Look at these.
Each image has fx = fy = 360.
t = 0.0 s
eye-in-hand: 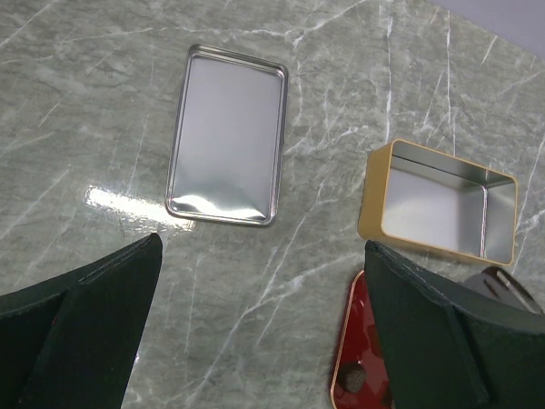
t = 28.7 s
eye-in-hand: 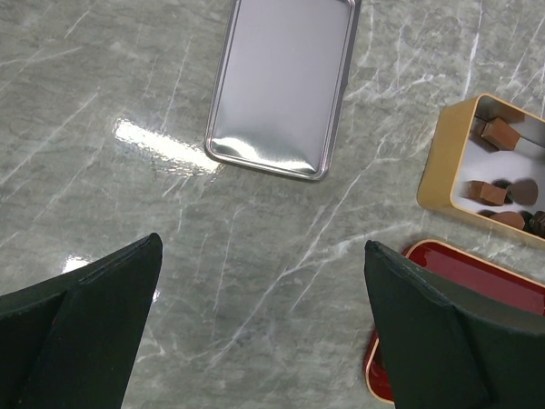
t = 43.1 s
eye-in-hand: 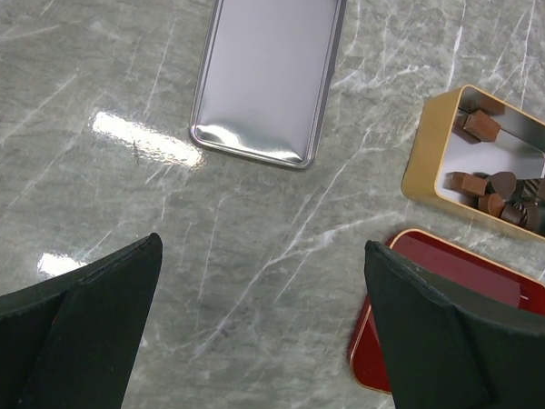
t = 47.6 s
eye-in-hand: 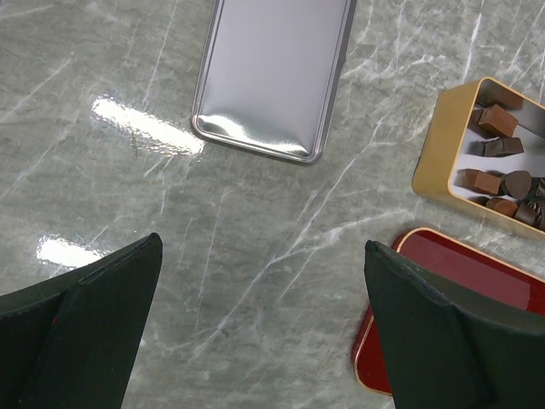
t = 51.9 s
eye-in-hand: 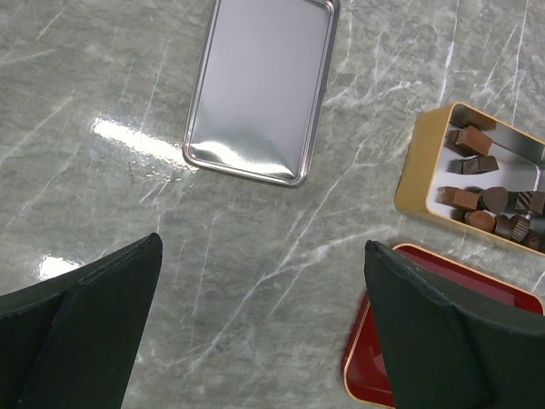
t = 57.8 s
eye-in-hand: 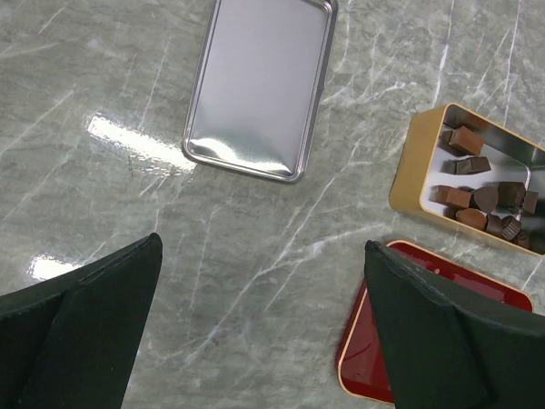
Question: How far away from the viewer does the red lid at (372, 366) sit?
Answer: approximately 38.3cm

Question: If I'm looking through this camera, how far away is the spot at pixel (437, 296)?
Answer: approximately 8.6cm

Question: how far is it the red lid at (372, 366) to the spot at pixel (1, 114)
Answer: approximately 42.2cm

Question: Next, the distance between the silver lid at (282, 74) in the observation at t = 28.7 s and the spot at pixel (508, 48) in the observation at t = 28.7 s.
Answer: approximately 27.3cm

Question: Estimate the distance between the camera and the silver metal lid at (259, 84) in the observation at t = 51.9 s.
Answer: approximately 33.6cm

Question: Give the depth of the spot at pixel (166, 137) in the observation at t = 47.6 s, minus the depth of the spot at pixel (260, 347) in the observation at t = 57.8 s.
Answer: -5.8cm

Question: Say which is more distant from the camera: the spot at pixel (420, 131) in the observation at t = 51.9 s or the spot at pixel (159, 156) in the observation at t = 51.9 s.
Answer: the spot at pixel (420, 131) in the observation at t = 51.9 s

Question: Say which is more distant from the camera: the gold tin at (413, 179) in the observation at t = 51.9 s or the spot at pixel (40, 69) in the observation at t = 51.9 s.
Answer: the gold tin at (413, 179) in the observation at t = 51.9 s

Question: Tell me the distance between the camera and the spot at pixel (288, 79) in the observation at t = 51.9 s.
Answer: approximately 34.4cm

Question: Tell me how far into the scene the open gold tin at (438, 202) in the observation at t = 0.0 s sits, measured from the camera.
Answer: approximately 46.9cm

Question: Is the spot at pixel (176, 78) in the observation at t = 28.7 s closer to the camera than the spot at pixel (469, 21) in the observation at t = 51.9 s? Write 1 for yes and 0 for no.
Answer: 1

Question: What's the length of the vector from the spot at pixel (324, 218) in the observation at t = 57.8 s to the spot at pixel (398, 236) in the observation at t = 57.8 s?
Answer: approximately 9.2cm

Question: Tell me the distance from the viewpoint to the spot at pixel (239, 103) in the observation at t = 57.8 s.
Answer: approximately 33.9cm

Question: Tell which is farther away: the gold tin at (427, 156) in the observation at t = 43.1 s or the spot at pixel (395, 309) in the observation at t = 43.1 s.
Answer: the gold tin at (427, 156) in the observation at t = 43.1 s

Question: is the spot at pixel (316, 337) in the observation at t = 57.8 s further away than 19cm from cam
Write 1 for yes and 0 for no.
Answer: 1

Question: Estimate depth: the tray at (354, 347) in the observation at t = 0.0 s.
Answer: approximately 40.4cm

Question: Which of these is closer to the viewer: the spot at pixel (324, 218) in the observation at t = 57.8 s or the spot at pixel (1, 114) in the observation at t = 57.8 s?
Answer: the spot at pixel (1, 114) in the observation at t = 57.8 s

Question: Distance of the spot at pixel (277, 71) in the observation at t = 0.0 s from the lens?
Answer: approximately 42.8cm

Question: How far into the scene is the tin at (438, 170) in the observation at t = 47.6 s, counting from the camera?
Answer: approximately 32.9cm

